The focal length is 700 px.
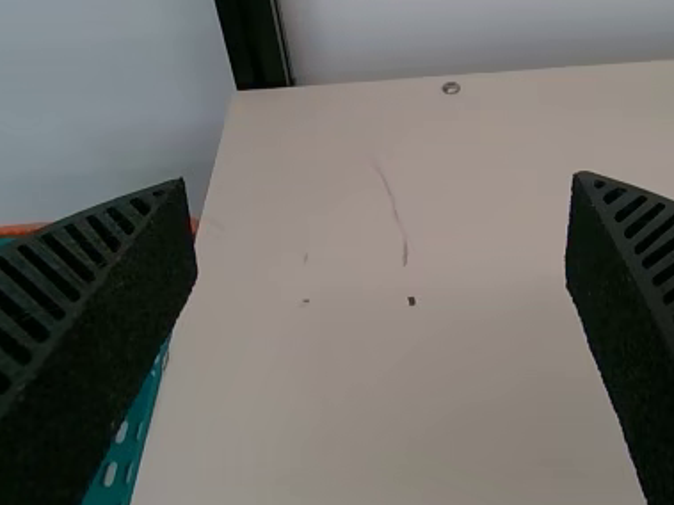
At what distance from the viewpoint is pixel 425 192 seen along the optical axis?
0.430m

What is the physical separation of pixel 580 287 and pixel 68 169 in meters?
0.589

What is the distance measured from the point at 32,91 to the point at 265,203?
26.6 centimetres

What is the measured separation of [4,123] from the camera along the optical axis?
0.602m

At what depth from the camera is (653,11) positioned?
518 millimetres

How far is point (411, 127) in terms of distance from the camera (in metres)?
0.474

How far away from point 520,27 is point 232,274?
30.9 centimetres

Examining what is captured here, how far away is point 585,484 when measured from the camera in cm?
29.8

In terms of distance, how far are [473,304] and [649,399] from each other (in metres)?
0.277

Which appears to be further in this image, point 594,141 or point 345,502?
point 594,141

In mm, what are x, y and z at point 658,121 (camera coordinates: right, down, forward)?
(223, -90, 453)

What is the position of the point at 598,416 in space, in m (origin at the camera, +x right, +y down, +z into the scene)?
(0.121, 0.076, 0.317)

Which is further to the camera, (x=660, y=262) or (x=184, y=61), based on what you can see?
(x=184, y=61)

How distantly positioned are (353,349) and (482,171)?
15.3 cm

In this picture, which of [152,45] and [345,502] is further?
[152,45]

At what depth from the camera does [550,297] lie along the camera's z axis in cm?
36.5

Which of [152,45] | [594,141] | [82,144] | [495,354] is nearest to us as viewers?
[495,354]

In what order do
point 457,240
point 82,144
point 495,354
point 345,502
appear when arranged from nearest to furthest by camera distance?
point 345,502 → point 495,354 → point 457,240 → point 82,144

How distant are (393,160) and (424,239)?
0.239 feet

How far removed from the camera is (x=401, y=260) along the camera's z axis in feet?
1.294

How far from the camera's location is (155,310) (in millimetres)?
127

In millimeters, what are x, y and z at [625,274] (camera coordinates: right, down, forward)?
(43, 3, 100)

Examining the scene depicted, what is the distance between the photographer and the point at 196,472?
325 mm
